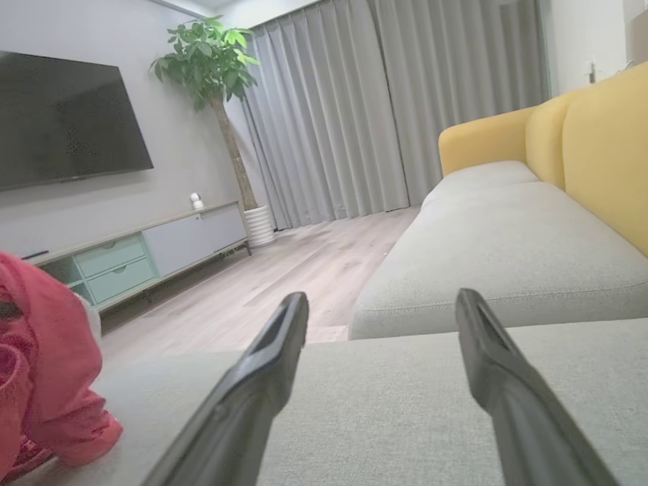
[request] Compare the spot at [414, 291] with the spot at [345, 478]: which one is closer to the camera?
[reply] the spot at [345, 478]
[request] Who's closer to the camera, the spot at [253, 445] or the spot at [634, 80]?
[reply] the spot at [253, 445]
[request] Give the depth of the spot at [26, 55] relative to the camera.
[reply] 235.9cm
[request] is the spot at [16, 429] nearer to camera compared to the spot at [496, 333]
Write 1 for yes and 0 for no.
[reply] 0
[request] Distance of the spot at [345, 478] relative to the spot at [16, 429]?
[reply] 28.7cm
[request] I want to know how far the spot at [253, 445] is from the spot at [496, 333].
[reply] 6.1cm
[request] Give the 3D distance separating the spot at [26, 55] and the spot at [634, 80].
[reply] 296.7cm
